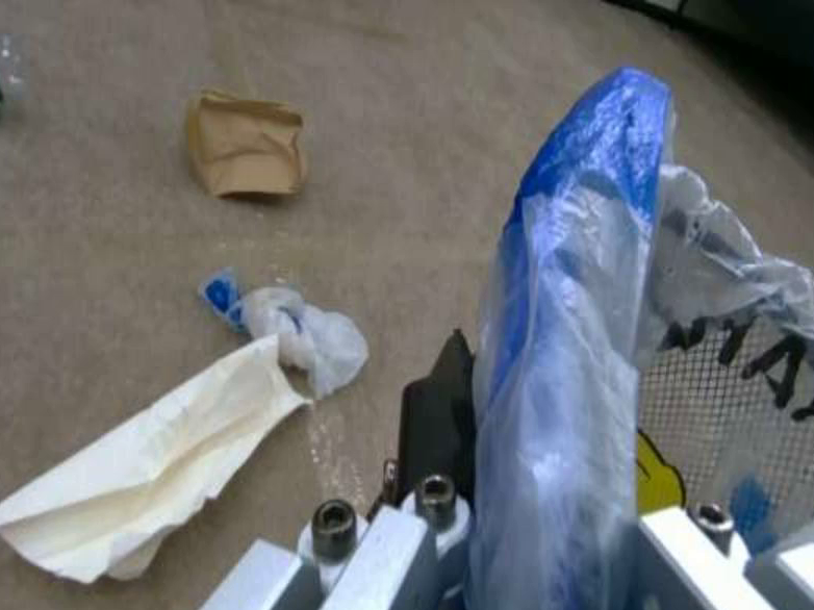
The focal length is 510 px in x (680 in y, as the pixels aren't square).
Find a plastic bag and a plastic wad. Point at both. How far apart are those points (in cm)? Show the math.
Plastic bag: pixel (322, 341), depth ~ 56.7 cm
Plastic wad: pixel (720, 386), depth ~ 19.0 cm
Offset in the image plane ~ 23.8 cm
Depth offset = 56.7 - 19.0 = 37.7 cm
Straight-line distance = sqrt(offset in the image plane**2 + depth offset**2) = sqrt(23.8**2 + 37.7**2) = 44.6 cm
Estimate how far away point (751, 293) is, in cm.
17.5
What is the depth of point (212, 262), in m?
0.621
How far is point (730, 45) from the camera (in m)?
2.651
